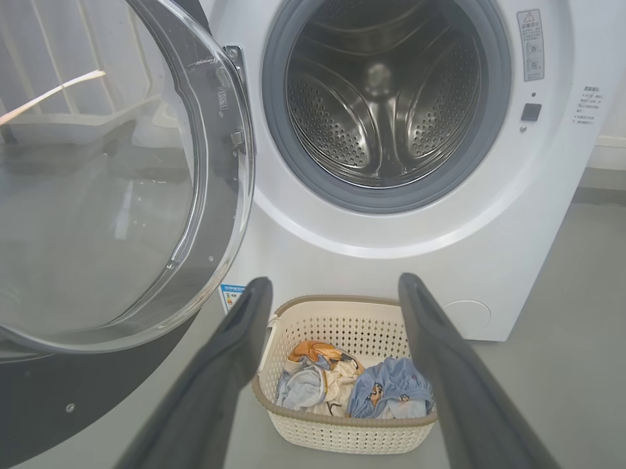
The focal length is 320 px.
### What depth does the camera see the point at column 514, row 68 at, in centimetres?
36.9 cm

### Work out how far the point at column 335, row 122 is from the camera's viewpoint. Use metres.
0.481 m

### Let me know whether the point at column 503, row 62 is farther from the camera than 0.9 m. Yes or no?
no

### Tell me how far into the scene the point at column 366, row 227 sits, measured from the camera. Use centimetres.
53.0 cm

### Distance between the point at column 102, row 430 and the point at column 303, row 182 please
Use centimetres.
50.9 cm

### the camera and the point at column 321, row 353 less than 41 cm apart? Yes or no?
no

